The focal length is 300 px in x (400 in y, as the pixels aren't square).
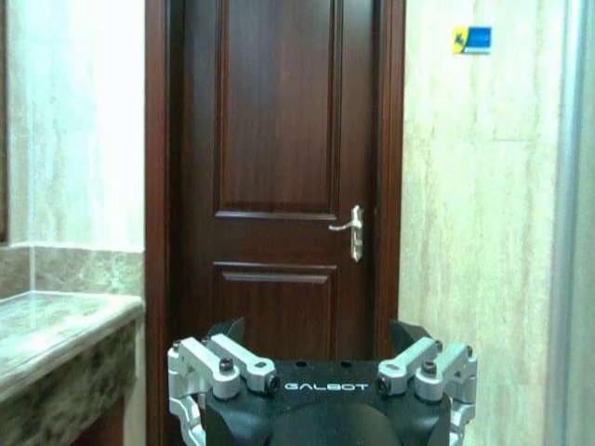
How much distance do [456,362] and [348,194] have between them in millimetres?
952

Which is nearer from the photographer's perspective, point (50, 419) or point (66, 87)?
point (50, 419)

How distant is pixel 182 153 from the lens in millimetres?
1085

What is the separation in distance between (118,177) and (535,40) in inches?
55.12

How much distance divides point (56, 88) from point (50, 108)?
0.174ft

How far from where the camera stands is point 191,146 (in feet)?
3.565

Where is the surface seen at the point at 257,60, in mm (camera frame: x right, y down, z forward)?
(-168, -446, 1086)

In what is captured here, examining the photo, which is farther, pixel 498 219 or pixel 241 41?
pixel 241 41

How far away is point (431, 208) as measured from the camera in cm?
97.8

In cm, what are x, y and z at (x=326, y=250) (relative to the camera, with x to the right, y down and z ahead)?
(8.2, 6.4, 108.4)

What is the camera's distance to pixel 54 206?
1015 millimetres

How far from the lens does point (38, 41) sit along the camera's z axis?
3.342 feet

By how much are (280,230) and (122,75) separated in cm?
66.3

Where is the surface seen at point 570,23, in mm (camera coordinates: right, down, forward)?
(836, -478, 958)

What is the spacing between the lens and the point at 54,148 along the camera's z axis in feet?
3.335

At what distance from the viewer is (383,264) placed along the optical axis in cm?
96.0

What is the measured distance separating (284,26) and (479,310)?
98.3 centimetres

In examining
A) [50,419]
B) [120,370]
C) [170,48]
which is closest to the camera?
[50,419]

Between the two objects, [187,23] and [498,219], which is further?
[187,23]

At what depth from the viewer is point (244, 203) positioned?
1.089 metres

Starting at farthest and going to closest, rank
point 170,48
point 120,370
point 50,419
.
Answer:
1. point 170,48
2. point 120,370
3. point 50,419

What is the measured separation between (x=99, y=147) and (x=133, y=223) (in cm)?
22.8

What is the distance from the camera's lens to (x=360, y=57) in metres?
1.076
